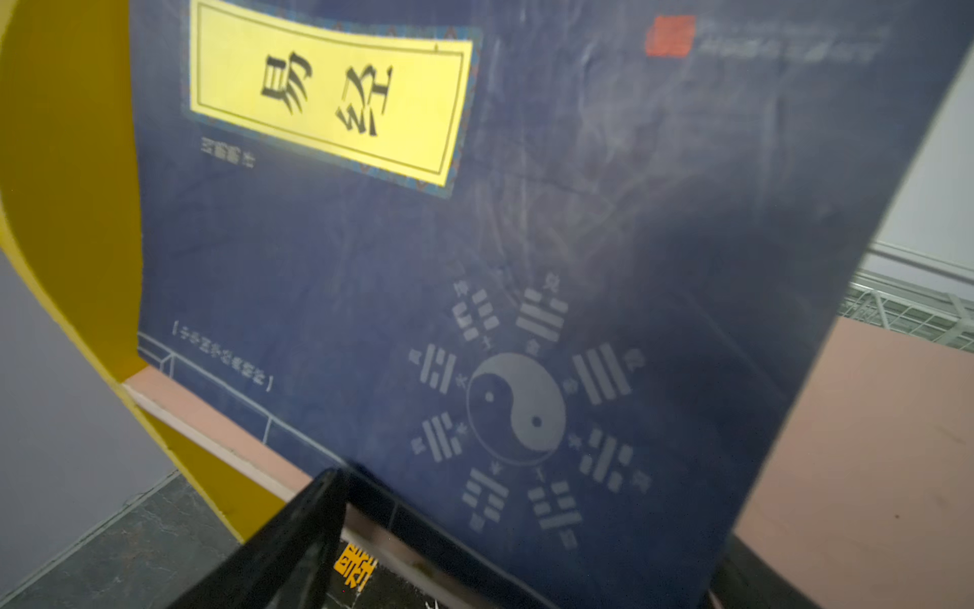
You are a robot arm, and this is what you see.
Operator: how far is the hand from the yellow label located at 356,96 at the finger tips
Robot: 9.9 cm
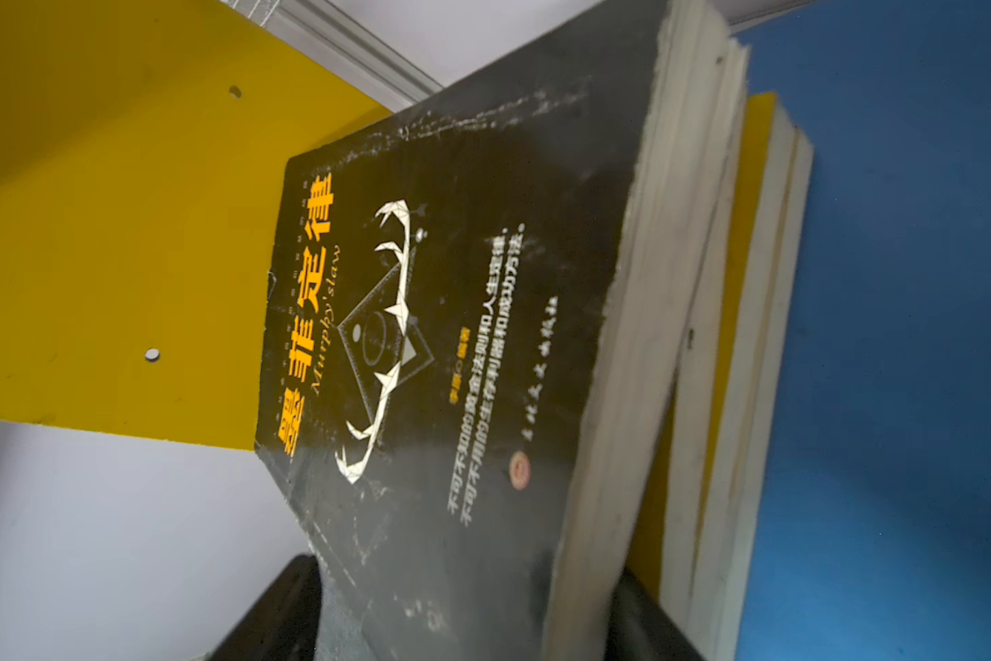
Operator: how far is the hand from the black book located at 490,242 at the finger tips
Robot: 6.9 cm
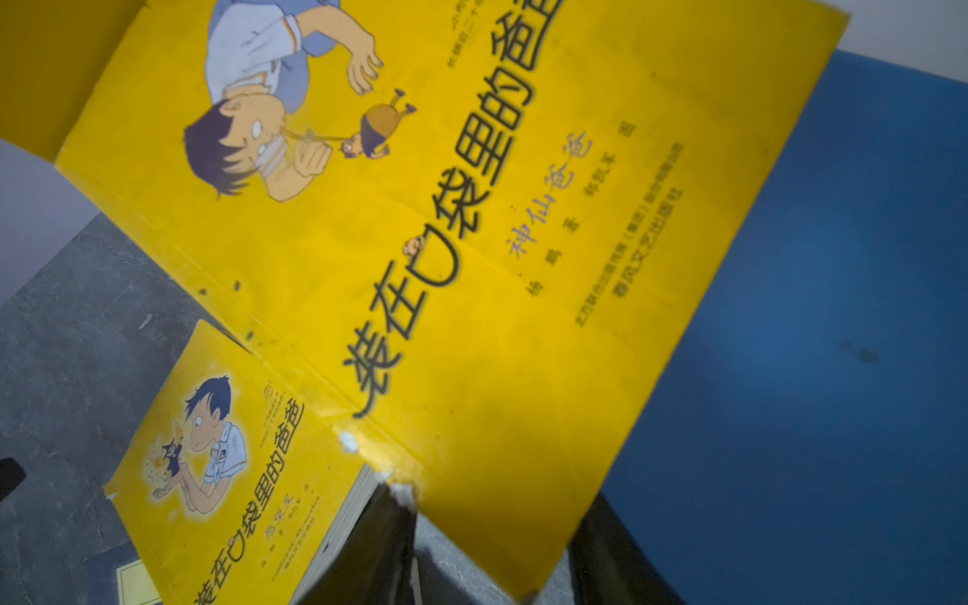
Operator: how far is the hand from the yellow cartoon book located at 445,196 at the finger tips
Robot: 7.4 cm
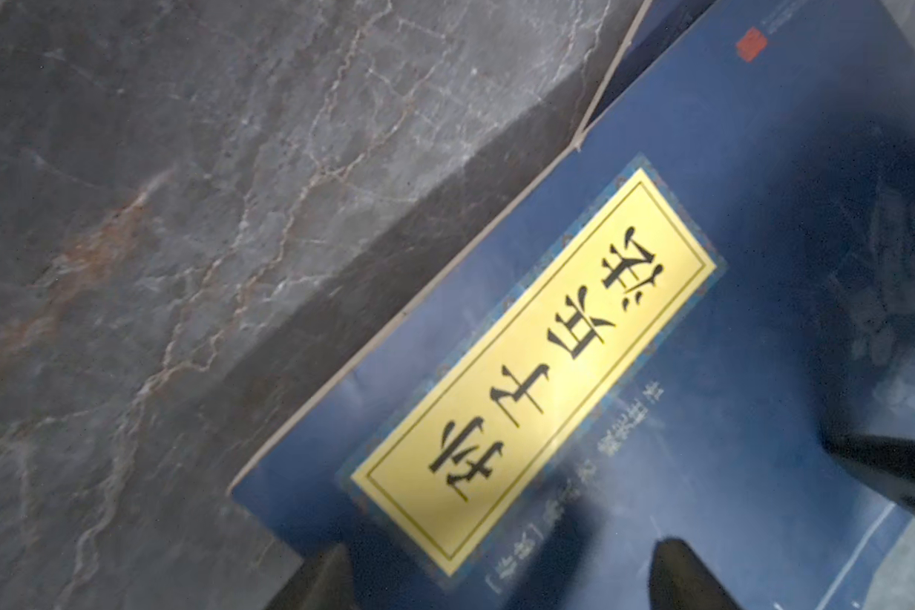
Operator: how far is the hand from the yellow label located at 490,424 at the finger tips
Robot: 2.8 cm
